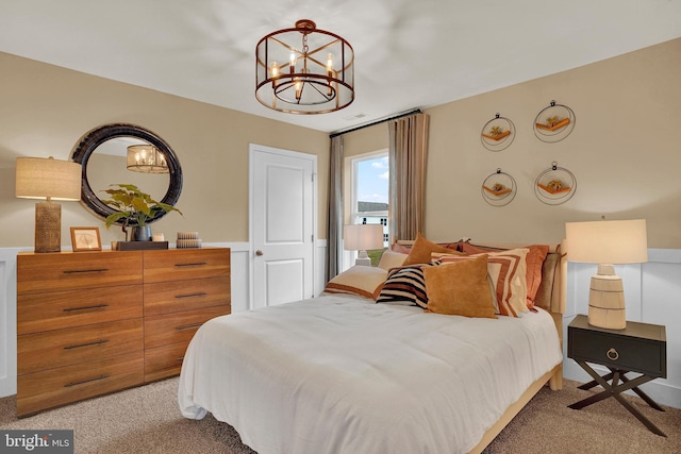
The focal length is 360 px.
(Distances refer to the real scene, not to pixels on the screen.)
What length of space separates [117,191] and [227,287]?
3.75 ft

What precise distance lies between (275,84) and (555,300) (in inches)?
92.9

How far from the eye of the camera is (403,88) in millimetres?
3201

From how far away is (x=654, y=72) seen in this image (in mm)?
2432

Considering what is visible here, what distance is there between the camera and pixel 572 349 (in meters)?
2.29

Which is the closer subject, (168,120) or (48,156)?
(48,156)

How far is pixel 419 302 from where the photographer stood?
234 cm

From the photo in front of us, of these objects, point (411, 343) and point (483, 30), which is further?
point (483, 30)

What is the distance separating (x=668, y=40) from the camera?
2.37 metres

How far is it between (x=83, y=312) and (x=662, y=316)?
389cm

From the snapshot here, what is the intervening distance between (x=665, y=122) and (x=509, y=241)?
1.30 metres

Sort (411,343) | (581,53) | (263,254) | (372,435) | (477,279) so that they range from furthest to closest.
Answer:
(263,254)
(581,53)
(477,279)
(411,343)
(372,435)

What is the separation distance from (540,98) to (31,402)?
4.23 meters

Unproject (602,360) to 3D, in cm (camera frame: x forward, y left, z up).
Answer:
(218, -159, -81)

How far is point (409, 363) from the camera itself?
1.41 meters

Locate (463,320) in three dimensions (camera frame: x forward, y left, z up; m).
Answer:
(2.02, -0.69, -0.53)

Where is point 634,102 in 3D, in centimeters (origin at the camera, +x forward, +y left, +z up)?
(251, -205, 87)

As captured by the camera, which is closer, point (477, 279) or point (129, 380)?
point (477, 279)

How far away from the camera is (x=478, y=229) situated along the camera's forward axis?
3.30 meters

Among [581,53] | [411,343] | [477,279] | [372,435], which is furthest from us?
[581,53]

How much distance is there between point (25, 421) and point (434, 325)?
2.52m

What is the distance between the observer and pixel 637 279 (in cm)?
248

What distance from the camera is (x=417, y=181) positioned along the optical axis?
3.66m
